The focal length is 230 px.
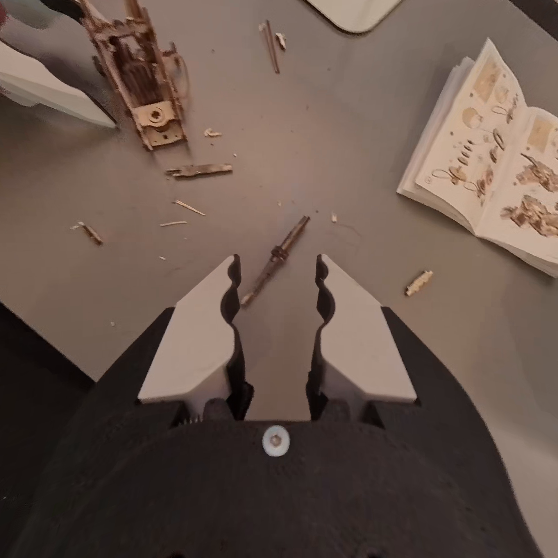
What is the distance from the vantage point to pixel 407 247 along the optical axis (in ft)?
0.71

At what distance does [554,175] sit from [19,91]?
45.8 cm

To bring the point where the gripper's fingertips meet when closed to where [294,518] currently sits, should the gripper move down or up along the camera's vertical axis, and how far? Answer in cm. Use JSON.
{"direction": "down", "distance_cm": 5.5}

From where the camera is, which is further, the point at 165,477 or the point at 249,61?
the point at 249,61

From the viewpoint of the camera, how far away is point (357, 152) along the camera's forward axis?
0.739 ft

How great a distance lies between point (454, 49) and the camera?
253mm

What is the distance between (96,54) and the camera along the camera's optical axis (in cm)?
21.0

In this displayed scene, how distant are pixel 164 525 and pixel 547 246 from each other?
0.33 meters

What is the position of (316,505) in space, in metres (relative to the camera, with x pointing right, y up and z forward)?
(0.007, -0.040, 0.041)

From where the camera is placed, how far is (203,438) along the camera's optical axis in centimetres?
4.9

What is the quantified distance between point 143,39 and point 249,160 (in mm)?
106

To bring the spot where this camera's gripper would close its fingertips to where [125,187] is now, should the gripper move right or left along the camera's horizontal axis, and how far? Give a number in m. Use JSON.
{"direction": "left", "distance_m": 0.130}

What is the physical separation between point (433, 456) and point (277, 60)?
1.020ft

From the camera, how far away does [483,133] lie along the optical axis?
0.723 ft

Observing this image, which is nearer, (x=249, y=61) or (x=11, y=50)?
(x=11, y=50)

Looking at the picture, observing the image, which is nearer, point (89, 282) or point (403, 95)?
point (89, 282)

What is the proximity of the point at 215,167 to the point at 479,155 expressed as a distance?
242mm

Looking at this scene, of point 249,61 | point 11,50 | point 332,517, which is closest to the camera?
point 332,517

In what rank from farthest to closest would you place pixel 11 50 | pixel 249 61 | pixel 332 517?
pixel 249 61, pixel 11 50, pixel 332 517

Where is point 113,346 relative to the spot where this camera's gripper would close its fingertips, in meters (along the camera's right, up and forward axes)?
(-0.128, -0.067, 0.028)

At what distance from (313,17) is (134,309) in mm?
333

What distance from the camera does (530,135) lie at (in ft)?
0.79

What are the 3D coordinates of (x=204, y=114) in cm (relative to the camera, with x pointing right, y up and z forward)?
(-6.8, 15.0, 21.4)

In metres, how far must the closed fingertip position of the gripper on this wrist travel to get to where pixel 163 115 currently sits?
0.16

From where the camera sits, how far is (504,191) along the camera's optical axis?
22.8 cm

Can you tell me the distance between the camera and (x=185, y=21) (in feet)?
0.74

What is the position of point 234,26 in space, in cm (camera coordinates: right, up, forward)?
(-4.3, 24.8, 22.9)
